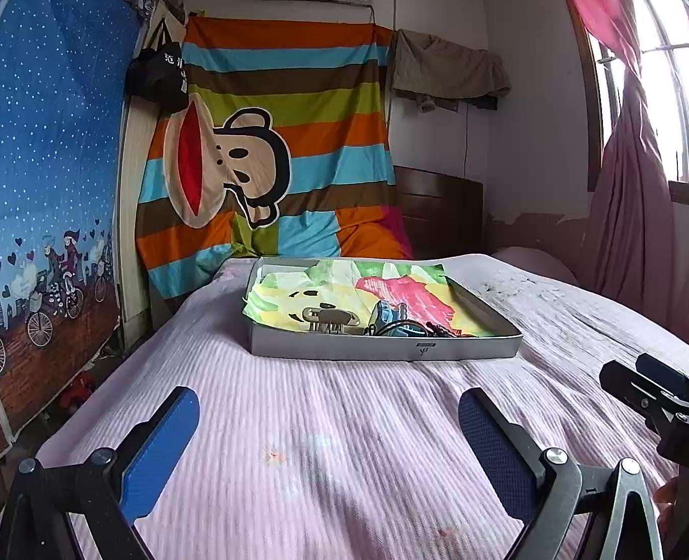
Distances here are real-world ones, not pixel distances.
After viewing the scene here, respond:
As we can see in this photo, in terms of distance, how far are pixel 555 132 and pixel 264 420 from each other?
1.764 meters

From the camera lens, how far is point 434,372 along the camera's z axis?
0.302 meters

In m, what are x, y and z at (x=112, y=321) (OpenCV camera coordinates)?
(-0.884, 0.144, 0.942)

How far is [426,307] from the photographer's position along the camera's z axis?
48.6 cm

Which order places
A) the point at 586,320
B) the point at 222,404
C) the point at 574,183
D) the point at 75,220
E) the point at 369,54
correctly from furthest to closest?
the point at 369,54 → the point at 574,183 → the point at 75,220 → the point at 586,320 → the point at 222,404

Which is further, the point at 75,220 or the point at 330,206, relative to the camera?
the point at 330,206

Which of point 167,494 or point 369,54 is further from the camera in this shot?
point 369,54

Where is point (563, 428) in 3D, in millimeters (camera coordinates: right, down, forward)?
(219, 140, 225)

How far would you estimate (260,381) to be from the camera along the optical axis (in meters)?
0.237

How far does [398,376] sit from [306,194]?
1334 mm

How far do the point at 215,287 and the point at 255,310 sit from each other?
28.0 cm

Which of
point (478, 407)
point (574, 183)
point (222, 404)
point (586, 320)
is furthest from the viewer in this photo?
point (574, 183)

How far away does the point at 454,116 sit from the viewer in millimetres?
1744

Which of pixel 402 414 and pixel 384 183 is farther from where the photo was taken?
pixel 384 183

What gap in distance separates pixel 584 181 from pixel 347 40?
1.541 meters

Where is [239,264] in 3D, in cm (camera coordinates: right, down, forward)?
(-41.4, -6.7, 118.8)

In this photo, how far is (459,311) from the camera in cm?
48.6

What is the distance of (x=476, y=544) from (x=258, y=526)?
12.2cm

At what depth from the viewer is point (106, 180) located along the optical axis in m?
0.803

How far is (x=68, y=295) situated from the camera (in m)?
0.626

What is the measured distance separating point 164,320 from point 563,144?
2.143 meters

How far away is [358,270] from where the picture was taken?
0.538 meters

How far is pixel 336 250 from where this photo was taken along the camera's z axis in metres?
1.355
